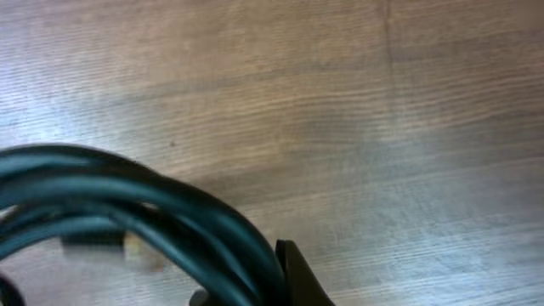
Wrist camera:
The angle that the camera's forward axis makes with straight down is 7 deg.
